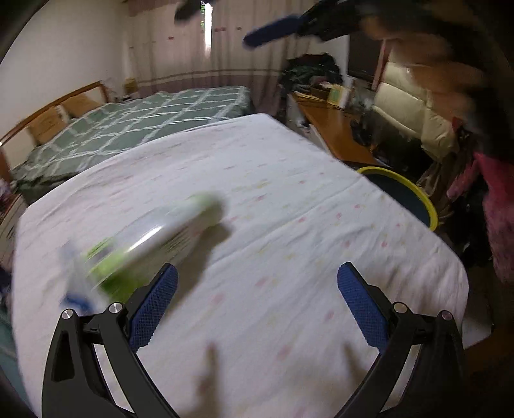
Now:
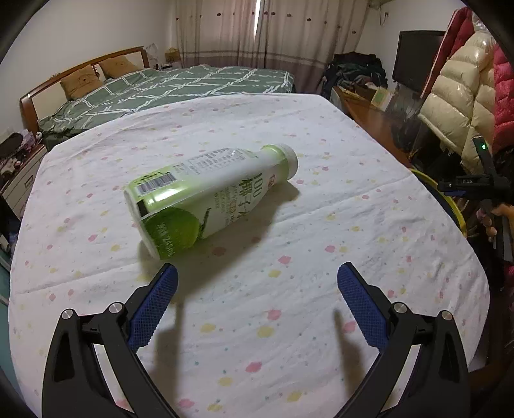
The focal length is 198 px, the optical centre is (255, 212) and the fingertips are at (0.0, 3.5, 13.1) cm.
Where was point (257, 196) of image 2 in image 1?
[185, 248]
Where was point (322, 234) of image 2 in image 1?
[253, 270]
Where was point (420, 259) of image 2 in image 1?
[369, 270]
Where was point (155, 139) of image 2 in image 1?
[108, 195]
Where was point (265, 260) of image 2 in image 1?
[198, 303]
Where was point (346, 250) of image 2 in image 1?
[278, 281]
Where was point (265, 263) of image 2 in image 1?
[199, 306]
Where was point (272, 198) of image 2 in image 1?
[206, 242]
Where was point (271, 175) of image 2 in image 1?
[194, 227]
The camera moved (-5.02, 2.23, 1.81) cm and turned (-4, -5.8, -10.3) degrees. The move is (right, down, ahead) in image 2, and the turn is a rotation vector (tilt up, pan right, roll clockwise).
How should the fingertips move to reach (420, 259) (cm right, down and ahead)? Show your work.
Match in image 1: (369, 270)
Lens distortion: too large to triangulate
Depth ≈ 14.8 cm
Right of the camera ≈ 17.3 cm
Down from the camera ≈ 4.9 cm
From the fingertips = (right, down, depth) - fingertips = (17.3, 4.9, 14.8) - (0.0, 3.5, 13.1) = (17.3, 1.4, 1.7) cm
If I closed now, would that point be between the fingertips? no
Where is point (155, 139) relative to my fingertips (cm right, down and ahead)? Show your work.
Match in image 1: (108, 195)
Lens distortion: large, but it mostly cancels out here
Without the rotation = (108, 195) rotated by (4, 5.8, 10.3) degrees = (142, 160)
Disparity in y = 160 - 139 = 21 px
Pixels from centre = 160 - 212 = -52 px
Depth = (focal length · move down - pixels from centre · move ahead) / disparity = (198 · 2.23 - (-52) · 1.81) / 21 = (441.54 - (-94.12)) / 21 = 535.66 / 21 = 25.5 cm
Right of the camera ≈ -14.9 cm
Down from the camera ≈ -10.8 cm
From the fingertips = (right, down, depth) - fingertips = (-14.9, -10.8, 25.5) - (0.0, 3.5, 13.1) = (-14.9, -14.3, 12.4) cm
If I closed now, would that point be between the fingertips? no
